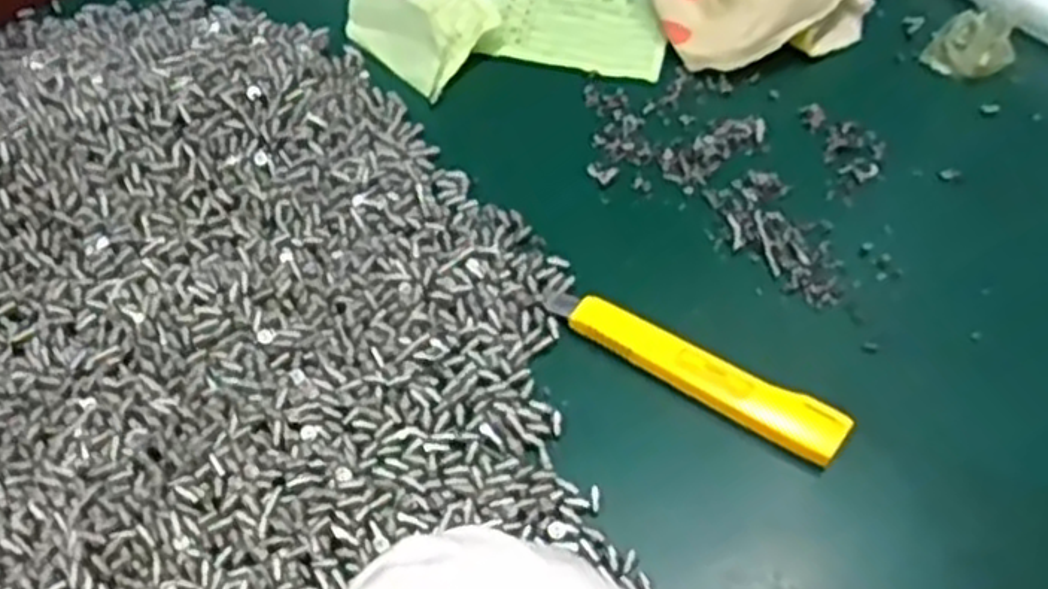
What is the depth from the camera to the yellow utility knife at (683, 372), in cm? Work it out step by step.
Opposite edges: (545, 298), (843, 445)
Physical size parallel to the image plane ~ 13.2 cm
Size in the image = sqrt((843 - 545)**2 + (445 - 298)**2) = 332 px
Focal length ~ 1000 px
Distance = focal length * physical size / size in the image = 1000 * 13.2 / 332 = 39.8 cm
